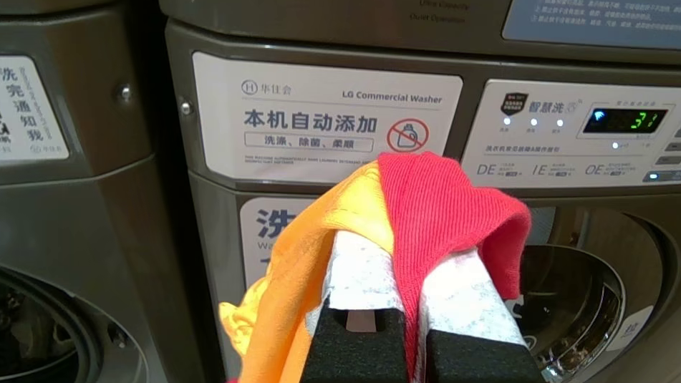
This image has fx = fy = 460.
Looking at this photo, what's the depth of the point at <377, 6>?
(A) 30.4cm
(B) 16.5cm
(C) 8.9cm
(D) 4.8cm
A
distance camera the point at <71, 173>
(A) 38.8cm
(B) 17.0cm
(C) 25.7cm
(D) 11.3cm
A
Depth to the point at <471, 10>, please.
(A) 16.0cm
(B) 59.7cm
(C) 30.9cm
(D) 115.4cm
C
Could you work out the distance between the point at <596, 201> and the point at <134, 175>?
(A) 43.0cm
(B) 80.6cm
A
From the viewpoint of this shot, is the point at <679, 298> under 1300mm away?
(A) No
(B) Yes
B
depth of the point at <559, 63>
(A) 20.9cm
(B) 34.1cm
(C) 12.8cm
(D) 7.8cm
B
